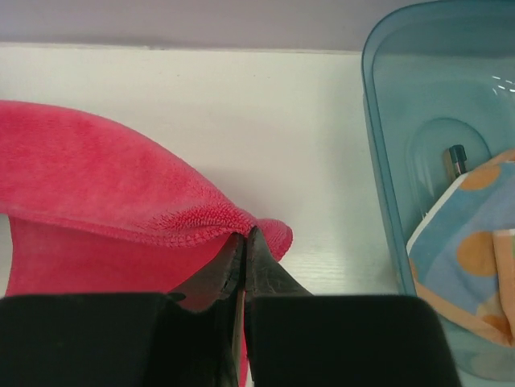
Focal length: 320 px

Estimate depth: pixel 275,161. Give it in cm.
around 38.7cm

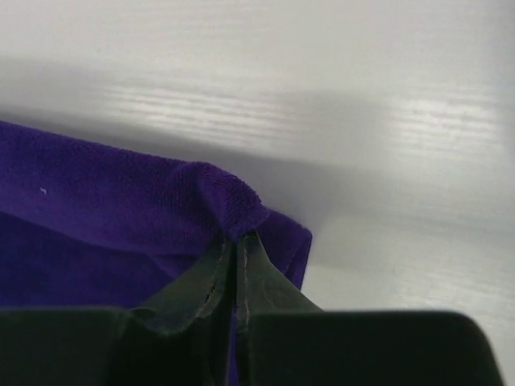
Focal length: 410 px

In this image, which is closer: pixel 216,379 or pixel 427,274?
pixel 216,379

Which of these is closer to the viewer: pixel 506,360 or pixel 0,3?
pixel 506,360

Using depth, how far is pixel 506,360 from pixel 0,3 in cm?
around 35.1cm

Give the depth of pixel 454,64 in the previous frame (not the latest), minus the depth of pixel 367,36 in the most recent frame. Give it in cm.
17.4cm

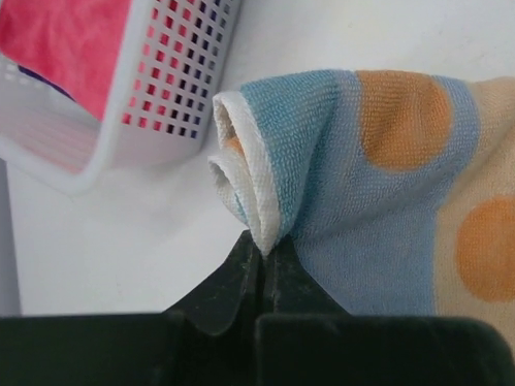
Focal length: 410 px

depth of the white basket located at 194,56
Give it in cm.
around 27.7cm

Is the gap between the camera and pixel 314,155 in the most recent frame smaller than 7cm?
no

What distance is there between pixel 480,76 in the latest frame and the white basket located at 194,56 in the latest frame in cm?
around 17.8cm

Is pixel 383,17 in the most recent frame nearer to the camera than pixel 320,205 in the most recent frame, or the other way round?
pixel 320,205 in the most recent frame

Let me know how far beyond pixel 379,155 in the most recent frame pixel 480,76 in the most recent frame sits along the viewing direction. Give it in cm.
around 6.7cm

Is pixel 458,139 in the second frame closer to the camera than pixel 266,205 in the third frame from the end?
yes

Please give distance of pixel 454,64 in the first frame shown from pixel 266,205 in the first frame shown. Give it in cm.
around 28.0cm

